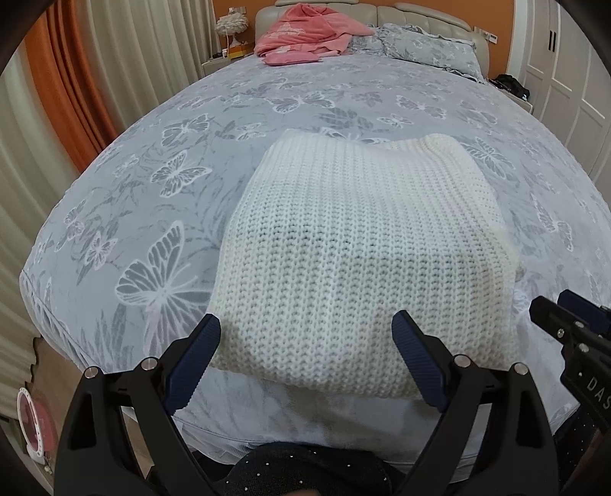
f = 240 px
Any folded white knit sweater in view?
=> yep
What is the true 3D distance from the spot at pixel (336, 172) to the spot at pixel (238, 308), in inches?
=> 4.7
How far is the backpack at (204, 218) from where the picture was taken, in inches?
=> can't see any backpack
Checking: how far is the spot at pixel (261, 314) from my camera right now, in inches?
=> 4.8
